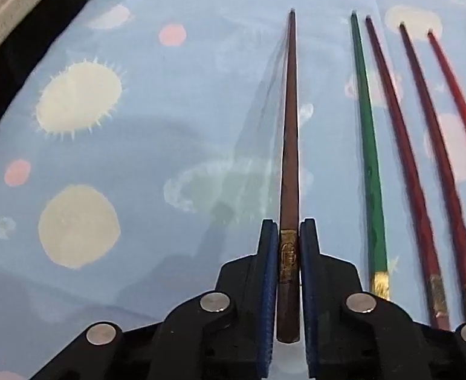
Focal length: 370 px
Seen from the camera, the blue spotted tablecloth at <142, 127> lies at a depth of 20.8 cm.
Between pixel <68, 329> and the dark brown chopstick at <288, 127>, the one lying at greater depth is the dark brown chopstick at <288, 127>.
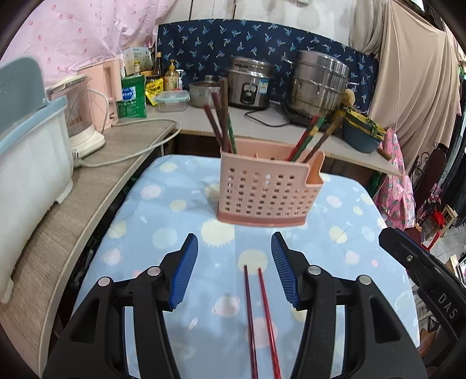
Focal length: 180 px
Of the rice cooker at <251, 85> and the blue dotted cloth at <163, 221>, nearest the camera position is the blue dotted cloth.
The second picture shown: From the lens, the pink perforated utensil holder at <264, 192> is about 28.8 cm away.
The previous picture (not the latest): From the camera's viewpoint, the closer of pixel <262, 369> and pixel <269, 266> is pixel <262, 369>.
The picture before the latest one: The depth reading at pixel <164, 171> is 19.4 cm.
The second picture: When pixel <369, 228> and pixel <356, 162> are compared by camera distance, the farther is pixel <356, 162>.
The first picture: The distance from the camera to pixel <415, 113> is 20.3 cm.
